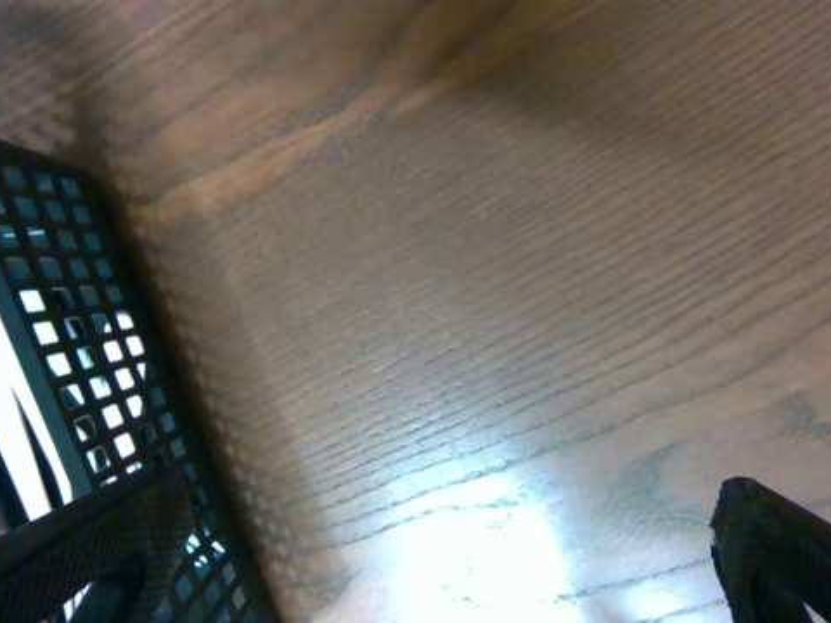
**Question:** fingertips—the black basket near (4,210) distance? Tell me briefly.
**Answer:** 204 mm away.

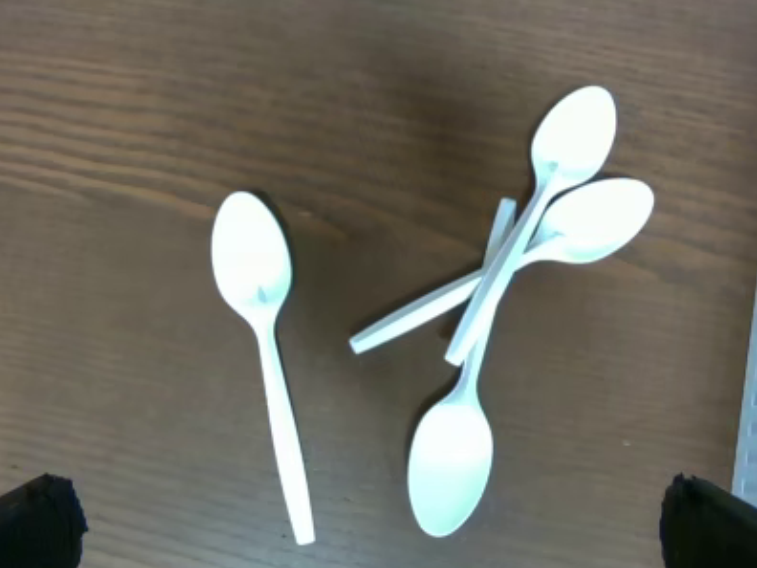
**Question:** fingertips—the spoon near (251,259) distance? Tell me briefly.
**Answer:** 220 mm away.

